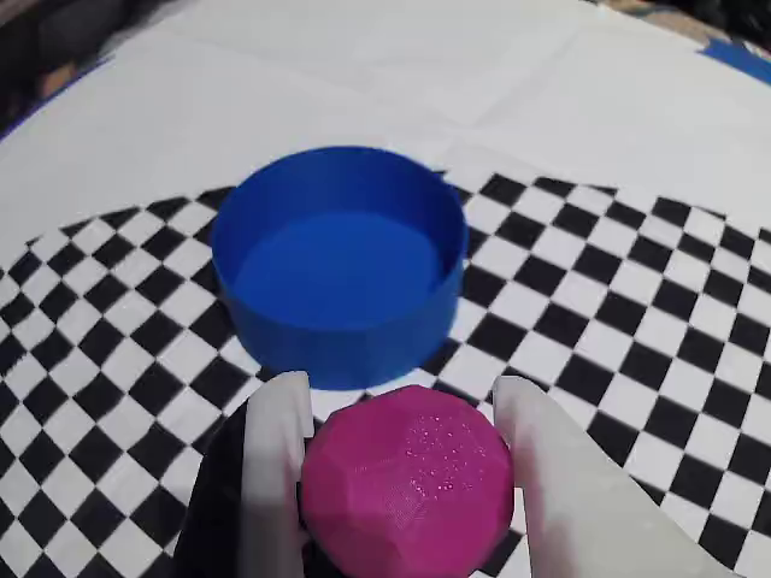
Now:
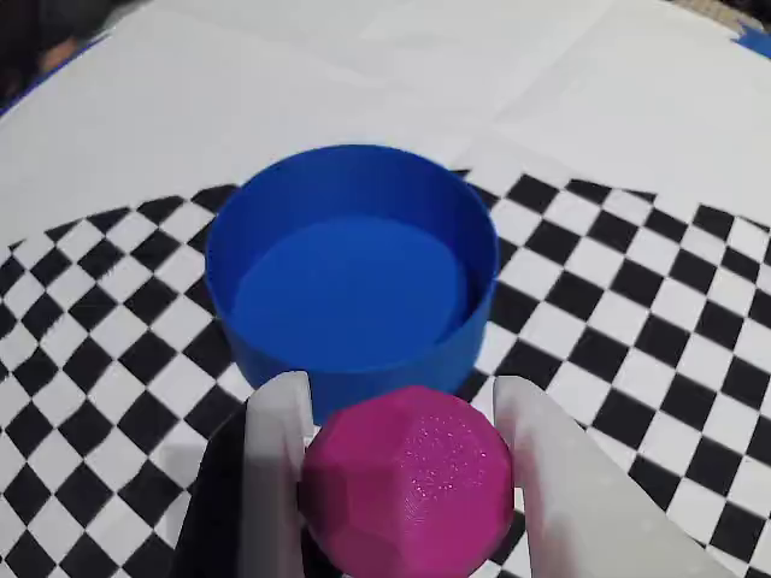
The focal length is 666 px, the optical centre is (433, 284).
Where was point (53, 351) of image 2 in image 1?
[69, 331]
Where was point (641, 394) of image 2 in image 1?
[601, 358]
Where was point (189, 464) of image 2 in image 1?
[193, 424]
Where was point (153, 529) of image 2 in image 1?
[159, 482]
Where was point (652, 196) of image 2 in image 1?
[614, 191]
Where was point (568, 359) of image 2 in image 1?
[532, 329]
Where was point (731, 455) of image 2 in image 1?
[688, 413]
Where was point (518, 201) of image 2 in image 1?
[489, 197]
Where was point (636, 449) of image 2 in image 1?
[596, 406]
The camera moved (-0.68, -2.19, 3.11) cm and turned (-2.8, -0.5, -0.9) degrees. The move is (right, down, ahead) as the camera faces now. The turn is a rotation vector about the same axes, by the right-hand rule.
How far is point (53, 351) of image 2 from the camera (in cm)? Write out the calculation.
Match in image 1: (69, 331)
Lens distortion: too large to triangulate
Depth ≈ 23.6 cm
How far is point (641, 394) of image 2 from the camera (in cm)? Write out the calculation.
Match in image 1: (601, 358)
Lens distortion: too large to triangulate
Depth ≈ 23.3 cm
